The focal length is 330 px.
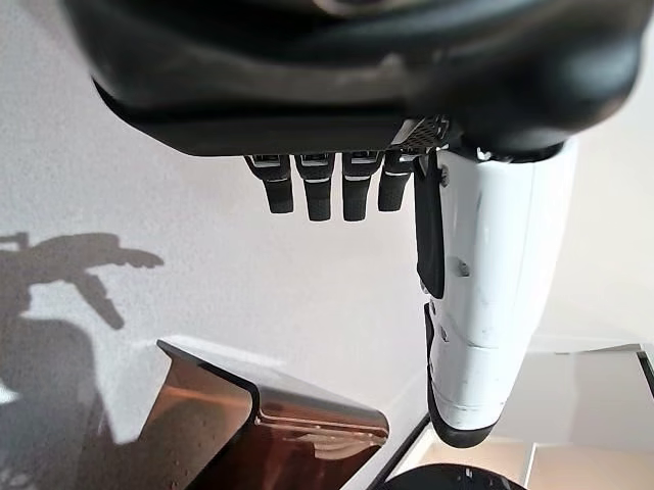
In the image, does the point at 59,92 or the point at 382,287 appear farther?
the point at 382,287

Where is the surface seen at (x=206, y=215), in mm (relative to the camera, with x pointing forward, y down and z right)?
(734, -55, -285)

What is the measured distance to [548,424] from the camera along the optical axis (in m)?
1.11

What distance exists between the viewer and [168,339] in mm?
605

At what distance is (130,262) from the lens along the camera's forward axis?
586 mm

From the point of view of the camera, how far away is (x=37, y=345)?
1.540 ft

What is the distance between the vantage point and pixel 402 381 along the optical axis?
45.58 inches

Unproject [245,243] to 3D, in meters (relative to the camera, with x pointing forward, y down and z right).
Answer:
(0.796, 0.007, -0.215)

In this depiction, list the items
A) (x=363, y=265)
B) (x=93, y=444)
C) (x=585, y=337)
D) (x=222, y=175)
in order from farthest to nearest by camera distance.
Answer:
(x=585, y=337), (x=363, y=265), (x=222, y=175), (x=93, y=444)

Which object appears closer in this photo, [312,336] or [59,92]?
[59,92]

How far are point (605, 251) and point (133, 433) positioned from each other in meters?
1.76

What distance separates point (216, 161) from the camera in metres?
0.79

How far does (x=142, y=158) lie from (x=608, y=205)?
1676 millimetres

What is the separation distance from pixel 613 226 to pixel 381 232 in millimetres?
1000

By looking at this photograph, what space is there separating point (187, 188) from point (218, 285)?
22.3 centimetres

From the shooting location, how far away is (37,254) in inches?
19.44

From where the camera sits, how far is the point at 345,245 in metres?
1.08

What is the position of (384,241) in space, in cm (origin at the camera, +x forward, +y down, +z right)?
(126.1, 0.4, 19.5)

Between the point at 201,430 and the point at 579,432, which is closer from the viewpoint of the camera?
the point at 201,430

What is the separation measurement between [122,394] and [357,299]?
2.254 feet

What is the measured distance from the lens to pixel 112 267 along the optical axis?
1.848ft

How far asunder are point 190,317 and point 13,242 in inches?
11.55

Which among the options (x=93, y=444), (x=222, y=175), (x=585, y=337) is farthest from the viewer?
(x=585, y=337)
